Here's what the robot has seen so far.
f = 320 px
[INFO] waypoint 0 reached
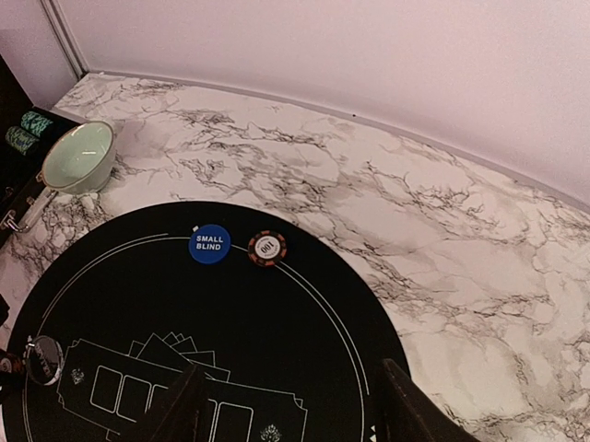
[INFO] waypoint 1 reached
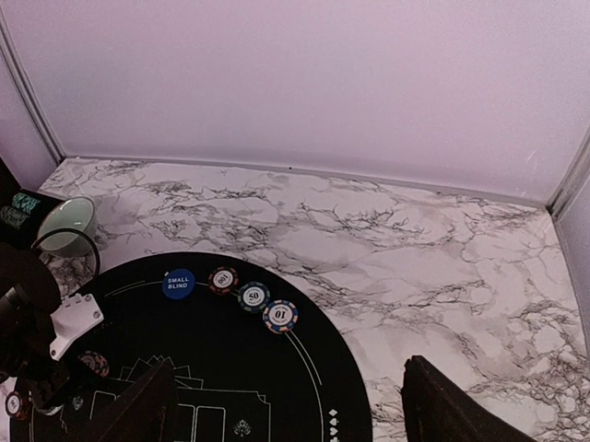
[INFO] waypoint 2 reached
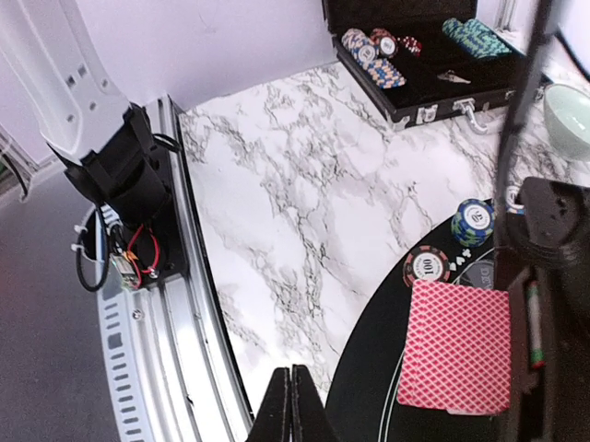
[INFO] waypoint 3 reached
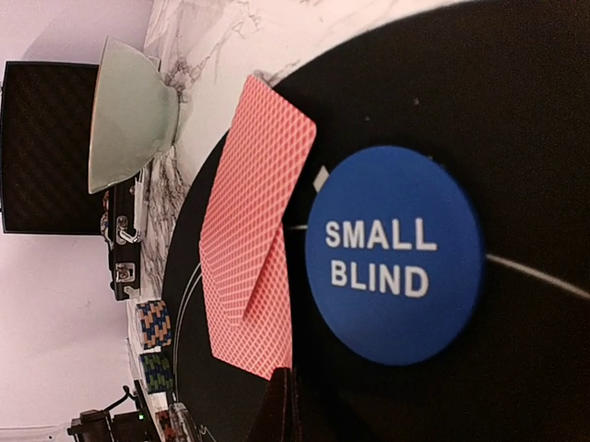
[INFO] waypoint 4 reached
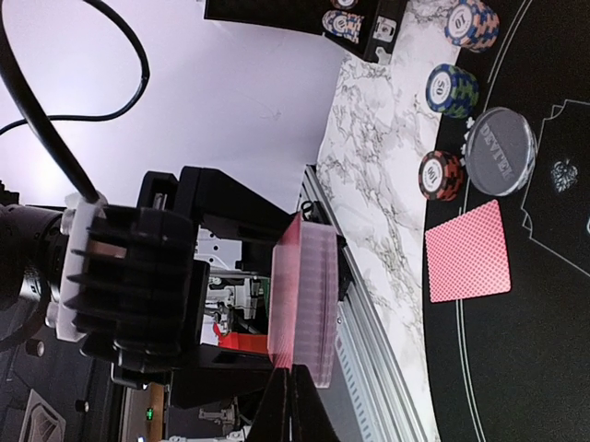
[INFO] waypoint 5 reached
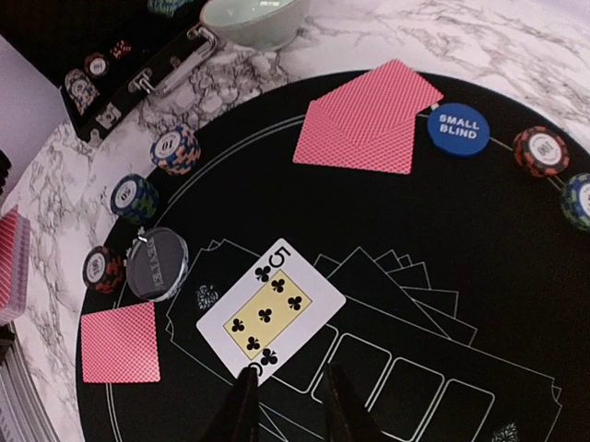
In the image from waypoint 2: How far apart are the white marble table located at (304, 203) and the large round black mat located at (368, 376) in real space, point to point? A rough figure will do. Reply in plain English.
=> The distance is about 18 centimetres.
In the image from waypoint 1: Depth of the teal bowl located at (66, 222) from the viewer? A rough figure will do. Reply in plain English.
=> I'd say 47 centimetres.
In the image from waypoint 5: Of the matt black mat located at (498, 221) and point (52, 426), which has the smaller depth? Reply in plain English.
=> Closer: the matt black mat located at (498, 221)
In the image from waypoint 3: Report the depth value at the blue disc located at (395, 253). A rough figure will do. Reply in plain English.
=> The depth is 6 centimetres.
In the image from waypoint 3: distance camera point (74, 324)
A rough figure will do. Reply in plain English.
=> That's 55 centimetres.
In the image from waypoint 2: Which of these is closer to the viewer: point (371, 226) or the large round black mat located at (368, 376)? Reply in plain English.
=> The large round black mat located at (368, 376) is closer to the camera.
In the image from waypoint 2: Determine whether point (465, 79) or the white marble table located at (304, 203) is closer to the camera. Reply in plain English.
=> Going with the white marble table located at (304, 203).
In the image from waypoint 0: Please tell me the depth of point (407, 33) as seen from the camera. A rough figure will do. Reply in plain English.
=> I'd say 33 centimetres.
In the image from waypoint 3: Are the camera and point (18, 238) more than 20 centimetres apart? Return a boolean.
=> True
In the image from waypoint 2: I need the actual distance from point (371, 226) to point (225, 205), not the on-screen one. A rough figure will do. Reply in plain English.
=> ~15 centimetres
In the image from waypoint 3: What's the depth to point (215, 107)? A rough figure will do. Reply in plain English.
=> Approximately 16 centimetres.
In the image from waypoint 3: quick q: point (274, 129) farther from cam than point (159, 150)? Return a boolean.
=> False
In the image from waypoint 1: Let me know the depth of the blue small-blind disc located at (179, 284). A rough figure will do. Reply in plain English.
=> I'd say 42 centimetres.
